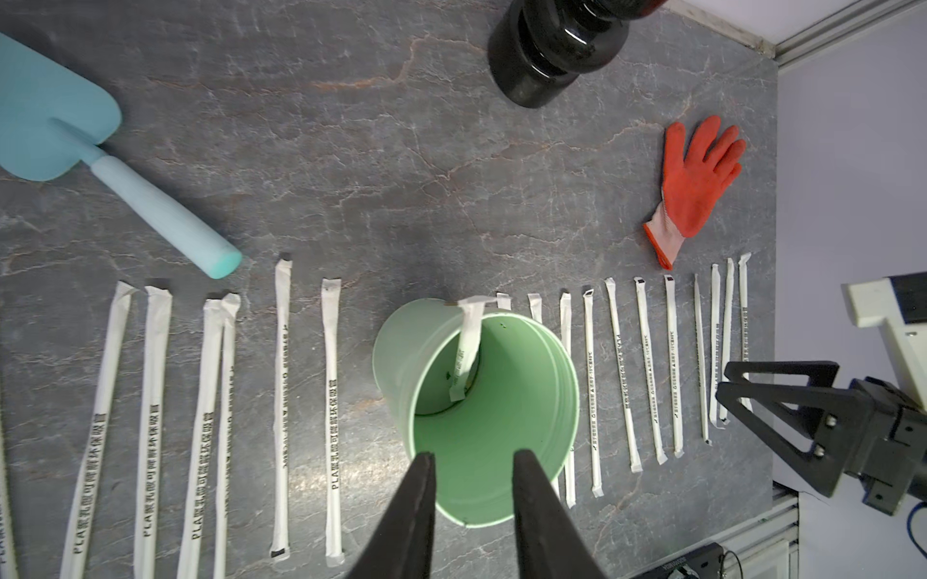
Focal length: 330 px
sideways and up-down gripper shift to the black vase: right by 7.2 cm and up by 13.6 cm
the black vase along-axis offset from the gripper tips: 26.1 cm
